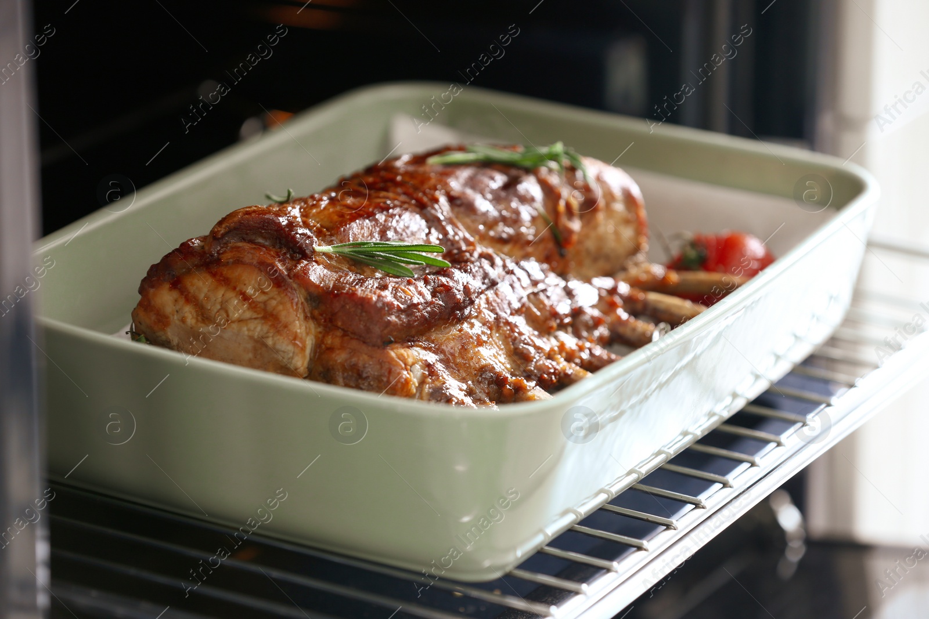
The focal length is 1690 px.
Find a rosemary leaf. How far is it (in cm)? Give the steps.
Position in the image: (388, 254)
Edges: (313, 248), (450, 264)
Span in pixels = √((450 - 313)² + (264 - 248)²) = 138 px
True span ≈ 5.0 cm
Depth = focal length × true span / span in pixels = 1690 × 5.0 / 138 = 61.2 cm
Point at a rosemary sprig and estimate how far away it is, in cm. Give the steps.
Position in the image: (520, 160)
Edges: (433, 155), (593, 179)
Span in pixels = √((593 - 433)² + (179 - 155)²) = 162 px
True span ≈ 6.9 cm
Depth = focal length × true span / span in pixels = 1690 × 6.9 / 162 = 72.0 cm
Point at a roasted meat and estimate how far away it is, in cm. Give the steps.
Position in the image: (429, 317)
Edges: (141, 298), (699, 307)
Span in pixels = √((699 - 141)² + (307 - 298)²) = 558 px
True span ≈ 20.5 cm
Depth = focal length × true span / span in pixels = 1690 × 20.5 / 558 = 62.1 cm
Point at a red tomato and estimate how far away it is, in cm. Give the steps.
Position in the image: (724, 254)
Edges: (674, 256), (771, 254)
Span in pixels = √((771 - 674)² + (256 - 254)²) = 97 px
True span ≈ 4.4 cm
Depth = focal length × true span / span in pixels = 1690 × 4.4 / 97 = 76.7 cm
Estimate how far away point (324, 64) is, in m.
0.890
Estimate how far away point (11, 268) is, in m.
0.447
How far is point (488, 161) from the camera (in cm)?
72.1
